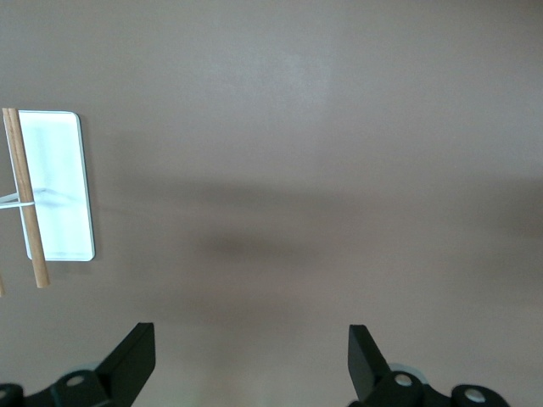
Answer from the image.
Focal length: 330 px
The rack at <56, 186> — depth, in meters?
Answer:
It's 0.521 m away.
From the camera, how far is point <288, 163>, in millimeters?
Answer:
Estimated at 528 mm.
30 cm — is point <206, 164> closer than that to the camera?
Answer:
no
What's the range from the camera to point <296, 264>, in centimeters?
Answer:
It's roughly 57.4 cm from the lens.
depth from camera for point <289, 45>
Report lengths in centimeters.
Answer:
Around 48.2 cm.
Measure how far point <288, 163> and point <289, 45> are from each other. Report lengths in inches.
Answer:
Around 6.9 in, point to point.
